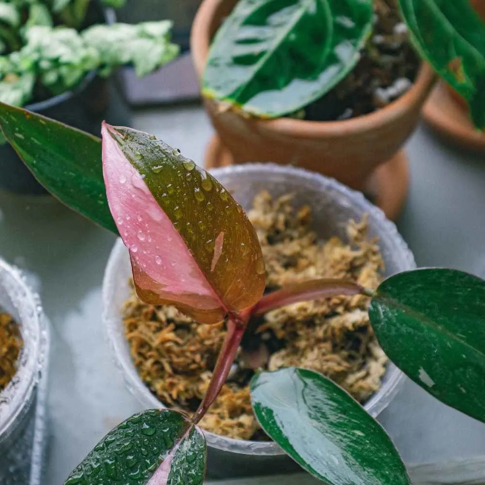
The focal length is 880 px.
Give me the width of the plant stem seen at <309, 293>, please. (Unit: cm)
Somewhere near 0.6 cm.
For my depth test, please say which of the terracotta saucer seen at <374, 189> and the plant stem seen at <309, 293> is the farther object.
The terracotta saucer, it's more distant.
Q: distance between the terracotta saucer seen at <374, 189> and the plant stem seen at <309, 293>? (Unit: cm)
Somewhere around 11.8 cm.
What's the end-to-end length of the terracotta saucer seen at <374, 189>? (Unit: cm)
9.6 cm, roughly.
